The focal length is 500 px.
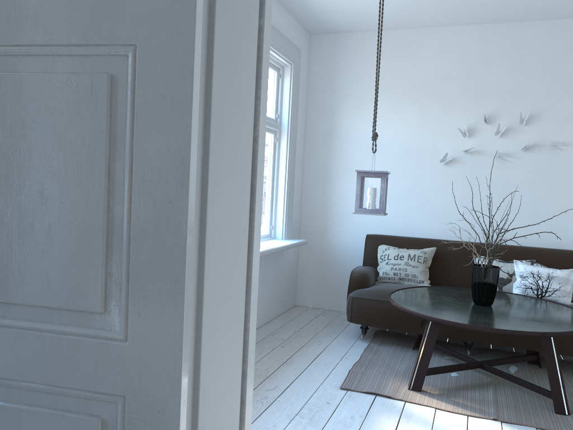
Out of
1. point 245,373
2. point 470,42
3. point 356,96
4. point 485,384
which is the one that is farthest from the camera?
point 356,96

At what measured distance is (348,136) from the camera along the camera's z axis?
4.98 meters

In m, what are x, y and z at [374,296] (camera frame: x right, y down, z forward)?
(0.71, 0.59, 4.02)

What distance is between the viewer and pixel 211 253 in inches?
42.9

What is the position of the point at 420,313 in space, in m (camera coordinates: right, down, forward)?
(0.82, 0.55, 3.04)

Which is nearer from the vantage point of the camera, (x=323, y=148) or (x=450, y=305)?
(x=450, y=305)

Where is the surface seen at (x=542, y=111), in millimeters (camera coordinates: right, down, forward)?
(2254, -994, 4369)

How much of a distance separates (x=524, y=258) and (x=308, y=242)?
2045 millimetres

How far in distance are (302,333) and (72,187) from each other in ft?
11.2

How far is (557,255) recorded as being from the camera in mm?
4169

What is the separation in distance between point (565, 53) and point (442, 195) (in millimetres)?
1571

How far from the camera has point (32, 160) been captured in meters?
1.05

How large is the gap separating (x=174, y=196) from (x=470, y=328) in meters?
2.36

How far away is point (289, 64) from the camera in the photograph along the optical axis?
448cm

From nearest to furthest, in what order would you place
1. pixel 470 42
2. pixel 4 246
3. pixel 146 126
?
1. pixel 146 126
2. pixel 4 246
3. pixel 470 42

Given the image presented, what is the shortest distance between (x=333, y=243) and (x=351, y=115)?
130cm

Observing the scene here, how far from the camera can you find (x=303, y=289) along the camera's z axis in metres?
5.22

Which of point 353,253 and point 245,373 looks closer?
point 245,373

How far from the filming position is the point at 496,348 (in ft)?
13.5

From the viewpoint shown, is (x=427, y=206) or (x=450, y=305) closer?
(x=450, y=305)

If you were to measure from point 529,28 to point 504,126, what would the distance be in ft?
2.83

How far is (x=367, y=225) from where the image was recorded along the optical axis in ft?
16.3

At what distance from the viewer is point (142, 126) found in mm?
992
